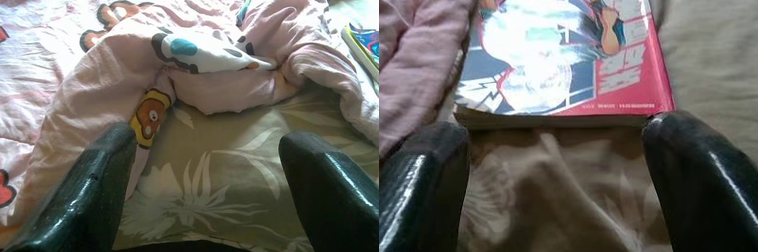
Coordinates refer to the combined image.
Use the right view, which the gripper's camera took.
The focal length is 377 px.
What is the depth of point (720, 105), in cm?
26.4
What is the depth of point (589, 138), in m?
0.254
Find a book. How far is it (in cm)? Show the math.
Position in the image: (566, 43)
Opposite edges: (471, 41), (657, 37)
Apparent size = sqrt((657 - 471)^2 + (41 - 37)^2) = 186 px
Physical size ≈ 14.8 cm
Distance from the camera = focal length * physical size / apparent size = 377 * 14.8 / 186 = 30.0 cm
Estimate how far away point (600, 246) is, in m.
0.233
